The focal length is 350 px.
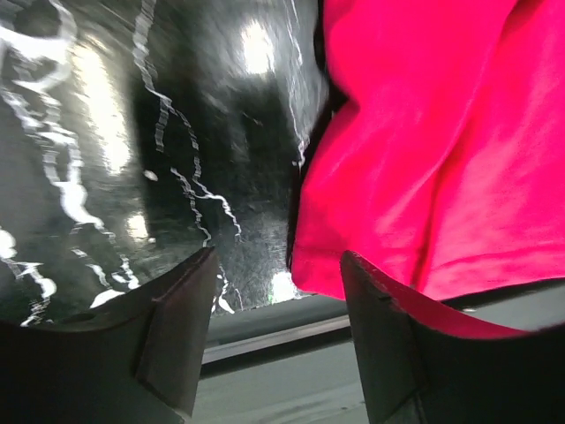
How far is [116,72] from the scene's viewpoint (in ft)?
0.387

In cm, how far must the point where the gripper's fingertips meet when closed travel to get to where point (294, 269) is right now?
2.2

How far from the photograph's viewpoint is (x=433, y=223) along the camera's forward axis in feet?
0.557

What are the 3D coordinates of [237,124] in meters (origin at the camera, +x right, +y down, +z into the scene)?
(-0.019, -0.036, 0.136)

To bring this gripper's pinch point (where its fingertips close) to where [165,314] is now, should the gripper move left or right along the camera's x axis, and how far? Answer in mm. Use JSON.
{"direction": "left", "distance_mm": 29}

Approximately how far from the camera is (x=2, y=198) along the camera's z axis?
127 millimetres

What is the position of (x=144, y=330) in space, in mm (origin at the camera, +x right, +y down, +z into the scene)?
(-31, 26, 76)

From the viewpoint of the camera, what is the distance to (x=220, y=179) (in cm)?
14.5

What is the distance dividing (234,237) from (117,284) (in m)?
0.057

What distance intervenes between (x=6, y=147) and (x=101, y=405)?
10.4cm

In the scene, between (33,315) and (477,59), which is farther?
(33,315)

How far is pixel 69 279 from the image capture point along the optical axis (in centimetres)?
14.9

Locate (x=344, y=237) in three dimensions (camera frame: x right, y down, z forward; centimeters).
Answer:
(2.8, 1.0, 15.9)

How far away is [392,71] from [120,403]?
132 mm

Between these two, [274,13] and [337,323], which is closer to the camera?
[274,13]

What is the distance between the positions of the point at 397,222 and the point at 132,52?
13.2 centimetres

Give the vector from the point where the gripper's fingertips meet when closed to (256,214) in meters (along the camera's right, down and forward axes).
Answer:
(-0.010, -0.020, 0.007)

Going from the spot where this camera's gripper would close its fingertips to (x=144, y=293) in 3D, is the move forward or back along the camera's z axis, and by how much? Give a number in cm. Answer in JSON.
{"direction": "back", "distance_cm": 5.6}

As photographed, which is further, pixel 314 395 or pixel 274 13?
pixel 314 395

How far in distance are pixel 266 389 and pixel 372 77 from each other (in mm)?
187

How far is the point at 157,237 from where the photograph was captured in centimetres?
15.0

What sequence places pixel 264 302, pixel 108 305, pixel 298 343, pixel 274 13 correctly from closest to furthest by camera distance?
pixel 108 305
pixel 274 13
pixel 264 302
pixel 298 343

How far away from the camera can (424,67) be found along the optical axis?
134mm

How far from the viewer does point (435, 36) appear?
0.128 m

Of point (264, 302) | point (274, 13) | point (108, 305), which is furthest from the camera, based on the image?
point (264, 302)

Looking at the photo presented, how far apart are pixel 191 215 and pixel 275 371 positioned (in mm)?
118

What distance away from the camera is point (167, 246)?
153 millimetres
